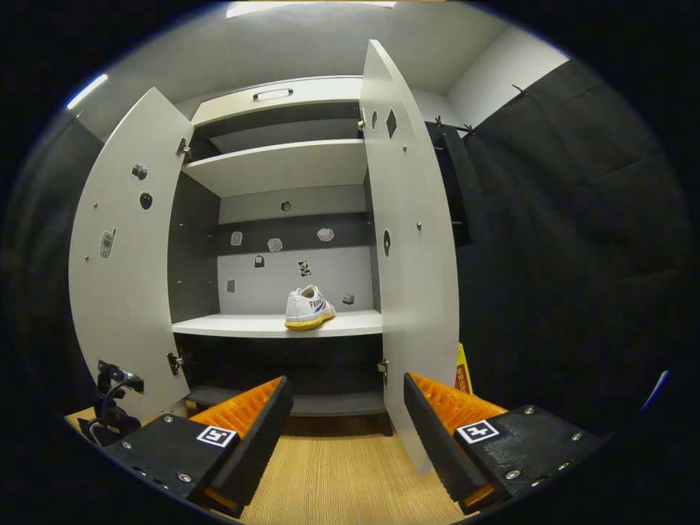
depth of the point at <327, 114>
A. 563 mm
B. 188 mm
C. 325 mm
A. 563 mm
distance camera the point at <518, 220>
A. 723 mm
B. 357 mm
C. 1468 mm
A. 723 mm
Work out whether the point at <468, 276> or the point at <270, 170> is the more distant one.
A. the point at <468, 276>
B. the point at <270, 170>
A. the point at <468, 276>
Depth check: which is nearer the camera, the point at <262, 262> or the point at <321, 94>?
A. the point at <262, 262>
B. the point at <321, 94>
B. the point at <321, 94>
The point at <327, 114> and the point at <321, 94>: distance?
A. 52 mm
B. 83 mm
B. 83 mm
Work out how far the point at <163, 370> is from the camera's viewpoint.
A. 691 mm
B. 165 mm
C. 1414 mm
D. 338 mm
D. 338 mm
